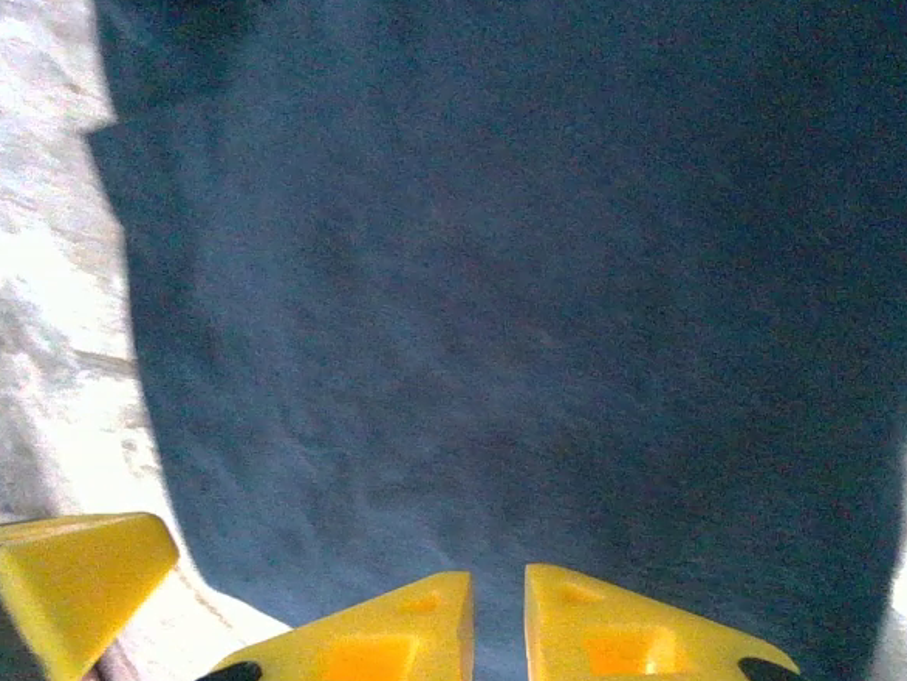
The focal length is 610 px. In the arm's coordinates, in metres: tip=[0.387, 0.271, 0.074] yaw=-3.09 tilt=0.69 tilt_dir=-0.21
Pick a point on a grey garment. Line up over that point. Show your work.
Grey garment: pixel (509, 282)
Going straight down, the gripper lands at: (634, 484)
Gap right in the image ≈ -0.028 m
Gap up in the image ≈ 0.041 m
Image right, in the arm's axes = (cos(yaw), sin(yaw)) = (cos(-3.09), sin(-3.09)) = (-0.999, -0.052)
Image up, in the arm's axes = (-sin(yaw), cos(yaw)) = (0.052, -0.999)
Move = gap right × image right + gap up × image up = -0.028 × (-0.999, -0.052) + 0.041 × (0.052, -0.999) = (0.030, -0.040) m
New position = tip + move = (0.387, 0.271) + (0.030, -0.040) = (0.417, 0.231) m
Length of the move = √(0.030² + (-0.040)²) = 0.050 m
Lined up before the move (within 0.02 m)? 0.050 ≥ 0.02, so no
